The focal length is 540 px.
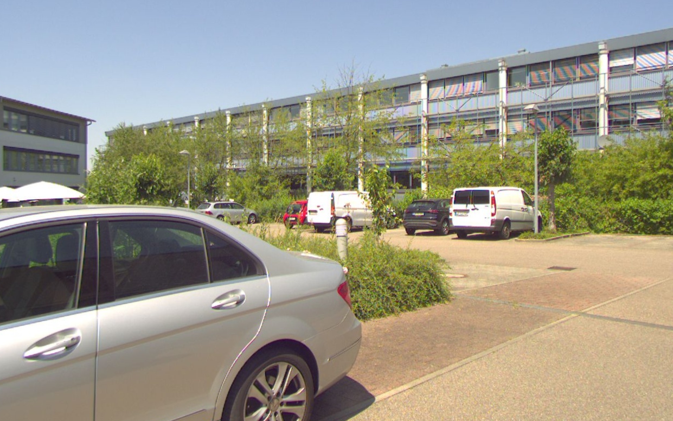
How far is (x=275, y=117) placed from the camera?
147 feet

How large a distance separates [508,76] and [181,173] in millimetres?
25226

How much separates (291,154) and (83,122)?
25.2 metres

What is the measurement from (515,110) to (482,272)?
90.2 ft

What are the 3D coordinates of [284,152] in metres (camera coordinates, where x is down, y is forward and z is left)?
(-4.78, 45.96, 4.52)

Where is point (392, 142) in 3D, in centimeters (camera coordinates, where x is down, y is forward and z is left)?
(-472, 3946, -398)

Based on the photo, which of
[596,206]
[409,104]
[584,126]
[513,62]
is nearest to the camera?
[596,206]

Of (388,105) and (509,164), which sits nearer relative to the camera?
(509,164)

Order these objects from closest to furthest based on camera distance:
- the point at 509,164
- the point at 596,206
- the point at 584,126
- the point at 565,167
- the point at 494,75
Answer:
the point at 565,167 → the point at 596,206 → the point at 509,164 → the point at 584,126 → the point at 494,75

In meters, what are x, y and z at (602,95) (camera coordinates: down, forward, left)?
(-6.55, 33.07, -15.49)

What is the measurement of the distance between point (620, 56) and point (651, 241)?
18519 millimetres

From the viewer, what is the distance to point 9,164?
42.6m

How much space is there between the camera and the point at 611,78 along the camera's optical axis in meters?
32.5

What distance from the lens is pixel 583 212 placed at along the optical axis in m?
23.3

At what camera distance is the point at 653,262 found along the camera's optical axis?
13264mm

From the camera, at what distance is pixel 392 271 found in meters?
7.37

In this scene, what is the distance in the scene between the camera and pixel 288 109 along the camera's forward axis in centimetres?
4718

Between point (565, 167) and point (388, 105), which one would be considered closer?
point (565, 167)

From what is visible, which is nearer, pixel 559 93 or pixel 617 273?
pixel 617 273

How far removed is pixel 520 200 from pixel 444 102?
2005 cm

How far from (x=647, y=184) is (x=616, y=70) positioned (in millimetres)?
13519

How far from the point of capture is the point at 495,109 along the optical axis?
3737 cm

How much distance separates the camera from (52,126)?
4895cm
